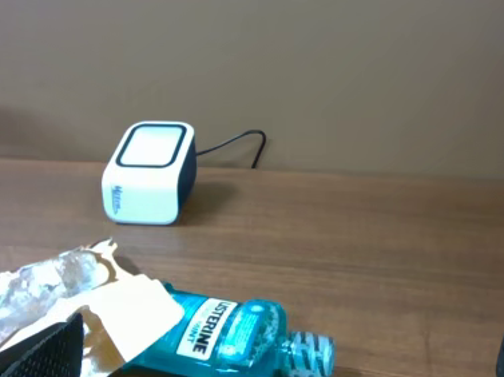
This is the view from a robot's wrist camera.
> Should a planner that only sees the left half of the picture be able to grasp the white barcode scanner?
yes
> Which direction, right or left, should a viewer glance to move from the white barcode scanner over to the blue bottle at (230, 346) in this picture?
right
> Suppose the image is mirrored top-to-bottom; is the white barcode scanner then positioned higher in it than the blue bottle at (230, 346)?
no
